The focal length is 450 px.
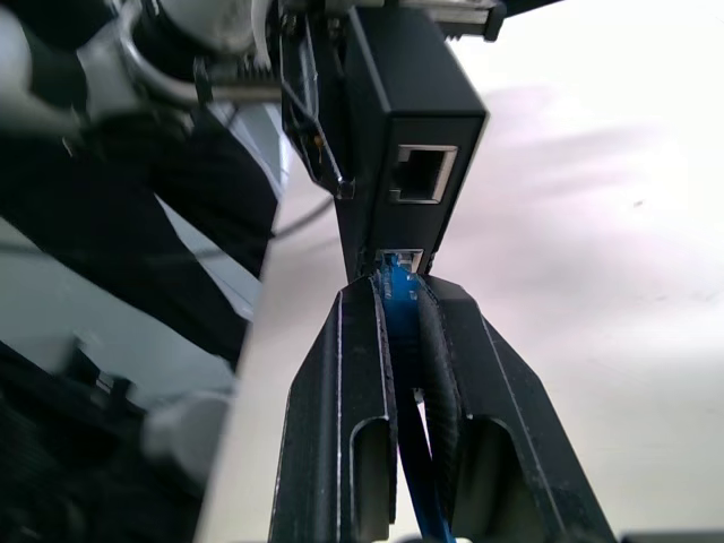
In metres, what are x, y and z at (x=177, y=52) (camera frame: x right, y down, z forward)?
(-0.097, -0.118, 0.239)

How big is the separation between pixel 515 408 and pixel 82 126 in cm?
30.3

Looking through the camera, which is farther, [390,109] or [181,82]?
[181,82]

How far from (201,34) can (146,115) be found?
0.233ft

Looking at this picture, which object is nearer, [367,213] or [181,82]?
[367,213]

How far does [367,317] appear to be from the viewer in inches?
2.94

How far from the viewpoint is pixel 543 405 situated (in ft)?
0.21

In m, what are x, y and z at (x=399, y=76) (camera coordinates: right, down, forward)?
(0.008, -0.037, 0.085)

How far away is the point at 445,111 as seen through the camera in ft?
0.26

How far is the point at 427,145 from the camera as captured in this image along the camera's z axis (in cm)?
8.4

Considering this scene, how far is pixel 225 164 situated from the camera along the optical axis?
2.689 ft

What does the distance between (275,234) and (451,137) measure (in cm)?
27.5

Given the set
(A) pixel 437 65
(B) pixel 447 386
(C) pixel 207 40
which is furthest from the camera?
(C) pixel 207 40

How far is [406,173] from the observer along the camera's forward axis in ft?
0.29

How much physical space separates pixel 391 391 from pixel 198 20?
0.23 meters

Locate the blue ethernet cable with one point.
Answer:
[398,296]

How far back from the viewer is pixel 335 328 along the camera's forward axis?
0.239 ft

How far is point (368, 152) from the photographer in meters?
0.09
